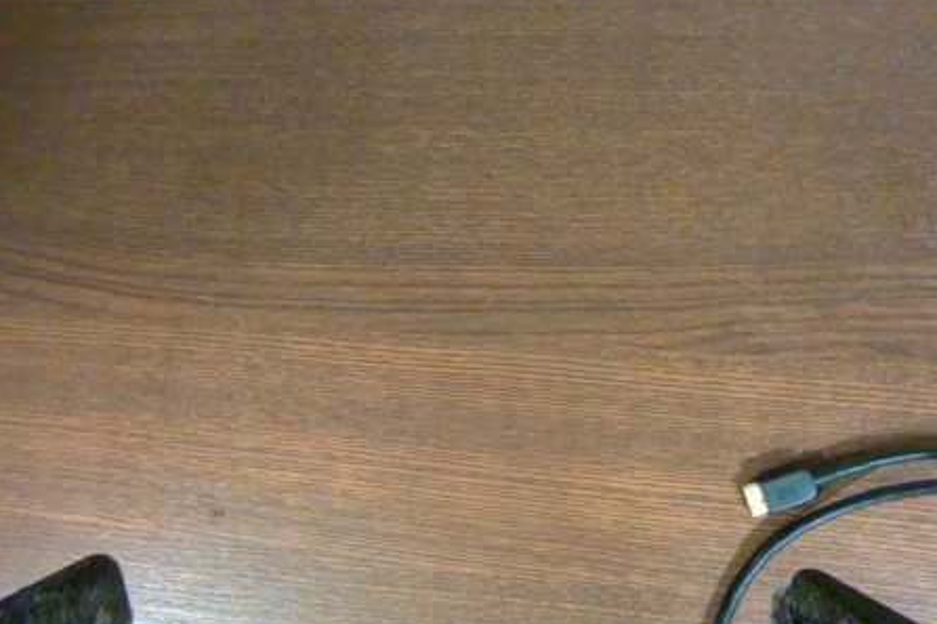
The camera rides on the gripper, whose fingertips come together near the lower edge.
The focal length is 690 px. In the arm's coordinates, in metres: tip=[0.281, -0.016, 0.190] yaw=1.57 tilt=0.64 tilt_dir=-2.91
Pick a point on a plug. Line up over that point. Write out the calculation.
Plug: at (780, 490)
Where the gripper would land: (542, 516)
Offset right in the image: about 0.094 m
Offset up in the image: about 0.012 m
Image right, in the arm's axes = (cos(yaw), sin(yaw)) = (cos(1.57), sin(1.57)) = (0.001, 1.000)
Image up, in the arm's axes = (-sin(yaw), cos(yaw)) = (-1.000, 0.001)
Move = offset right * image right + offset up * image up = 0.094 * (0.001, 1.000) + 0.012 * (-1.000, 0.001) = (-0.012, 0.094) m
New position = tip + move = (0.281, -0.016) + (-0.012, 0.094) = (0.269, 0.078) m
Distance to move = sqrt((-0.012)^2 + 0.094^2) = 0.095 m
Lined up already (within 0.02 m)? 0.095 >= 0.02, so no
